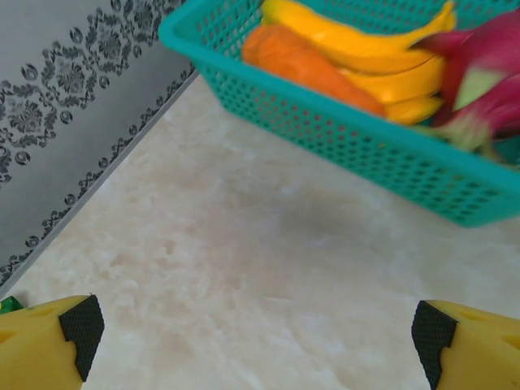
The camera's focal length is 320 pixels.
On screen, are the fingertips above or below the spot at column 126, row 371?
above

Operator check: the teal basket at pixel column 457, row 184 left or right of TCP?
right

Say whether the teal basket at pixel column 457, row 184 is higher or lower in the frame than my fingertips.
higher

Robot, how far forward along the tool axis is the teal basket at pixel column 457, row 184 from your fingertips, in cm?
12.7 cm

